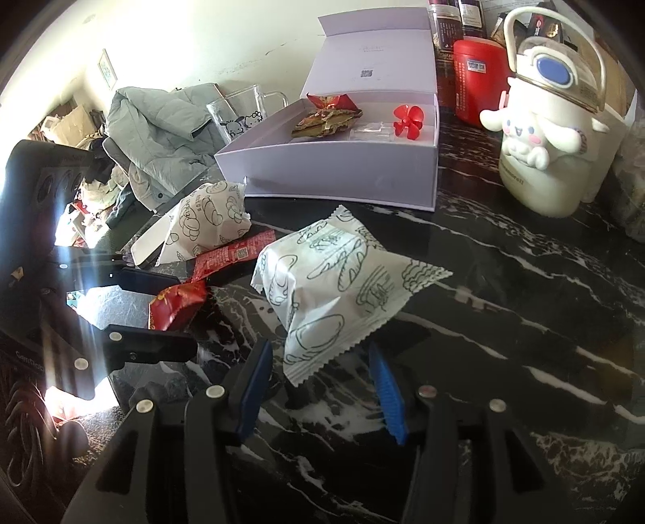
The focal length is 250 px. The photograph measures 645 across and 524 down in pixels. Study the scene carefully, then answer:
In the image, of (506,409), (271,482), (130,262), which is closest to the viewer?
(506,409)

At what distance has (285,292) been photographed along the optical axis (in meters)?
0.125

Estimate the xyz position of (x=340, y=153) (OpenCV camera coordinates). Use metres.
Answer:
(0.016, -0.100, 0.179)

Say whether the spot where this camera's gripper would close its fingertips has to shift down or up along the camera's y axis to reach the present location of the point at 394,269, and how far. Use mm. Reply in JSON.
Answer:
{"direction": "up", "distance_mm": 41}

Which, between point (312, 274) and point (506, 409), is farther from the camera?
point (312, 274)

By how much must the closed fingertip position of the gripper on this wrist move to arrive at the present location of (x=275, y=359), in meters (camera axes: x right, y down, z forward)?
(-0.028, 0.012, 0.014)

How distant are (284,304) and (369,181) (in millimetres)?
128

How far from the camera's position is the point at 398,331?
13.6 cm

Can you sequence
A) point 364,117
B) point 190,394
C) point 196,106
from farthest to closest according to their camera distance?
point 196,106
point 364,117
point 190,394

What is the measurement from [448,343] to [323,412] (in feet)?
0.258

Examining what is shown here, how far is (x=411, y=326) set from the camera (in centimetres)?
13.6

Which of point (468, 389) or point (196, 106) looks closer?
point (468, 389)

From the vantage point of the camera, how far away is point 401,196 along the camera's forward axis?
19.1cm

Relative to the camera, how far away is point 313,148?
0.604 ft

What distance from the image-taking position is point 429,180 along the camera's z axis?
0.167 metres

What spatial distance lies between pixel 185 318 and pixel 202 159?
822 mm

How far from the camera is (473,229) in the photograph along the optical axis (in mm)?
168

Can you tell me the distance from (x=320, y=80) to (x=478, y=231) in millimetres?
364

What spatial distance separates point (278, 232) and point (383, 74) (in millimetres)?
320

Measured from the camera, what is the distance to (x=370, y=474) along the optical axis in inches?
3.62

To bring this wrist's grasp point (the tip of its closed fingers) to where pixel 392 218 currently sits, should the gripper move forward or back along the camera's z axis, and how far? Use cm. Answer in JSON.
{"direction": "forward", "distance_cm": 6.4}

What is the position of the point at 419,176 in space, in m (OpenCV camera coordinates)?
(0.076, -0.079, 0.168)

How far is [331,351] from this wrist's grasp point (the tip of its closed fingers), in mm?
23

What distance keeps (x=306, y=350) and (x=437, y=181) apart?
0.208 metres

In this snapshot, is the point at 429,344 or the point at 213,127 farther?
the point at 213,127

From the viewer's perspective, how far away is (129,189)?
2.436ft

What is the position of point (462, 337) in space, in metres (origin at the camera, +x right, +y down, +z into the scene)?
(0.082, 0.033, 0.123)
